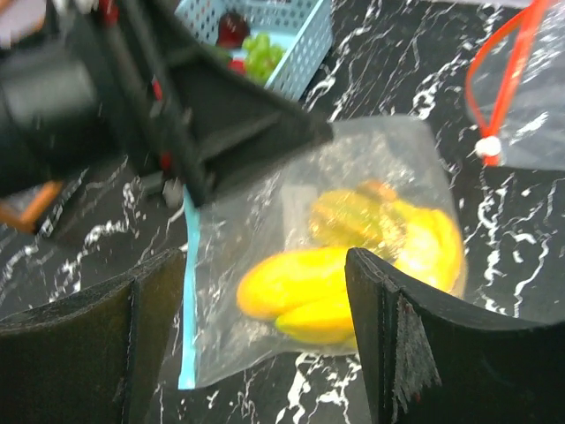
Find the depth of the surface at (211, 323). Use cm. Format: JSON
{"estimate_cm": 33.2}
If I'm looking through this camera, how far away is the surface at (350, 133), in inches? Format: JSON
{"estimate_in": 15.8}
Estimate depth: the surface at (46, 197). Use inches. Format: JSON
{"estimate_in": 18.8}
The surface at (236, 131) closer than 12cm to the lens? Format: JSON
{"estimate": false}
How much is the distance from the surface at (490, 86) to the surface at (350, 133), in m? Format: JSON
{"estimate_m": 0.166}
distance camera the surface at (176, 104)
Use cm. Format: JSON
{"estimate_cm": 13.5}
